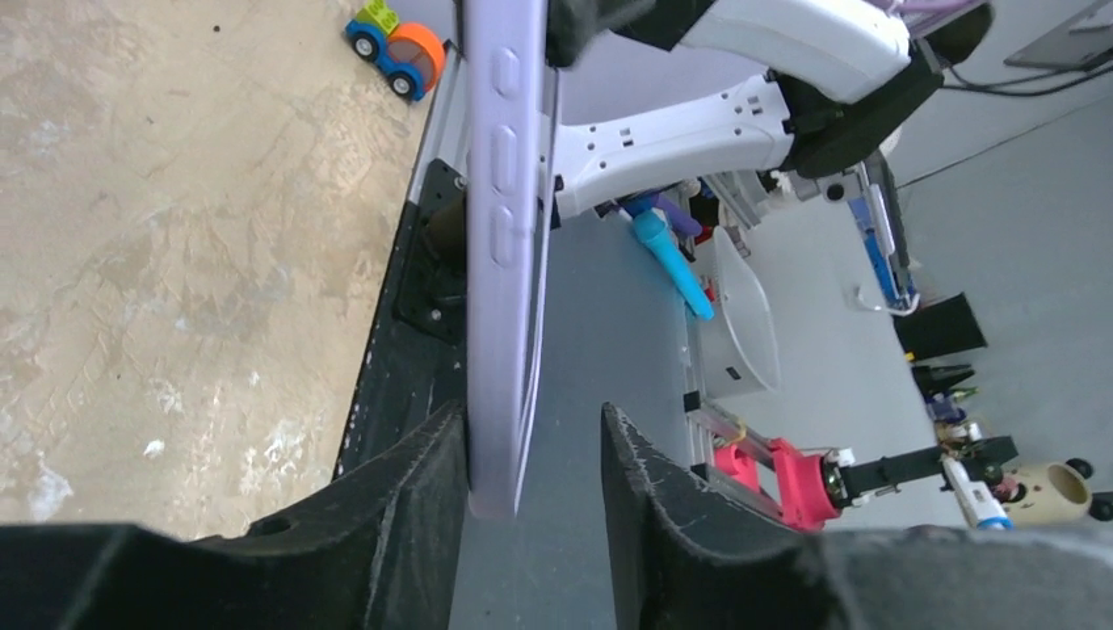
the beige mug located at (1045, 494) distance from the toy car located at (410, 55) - 2.343 m
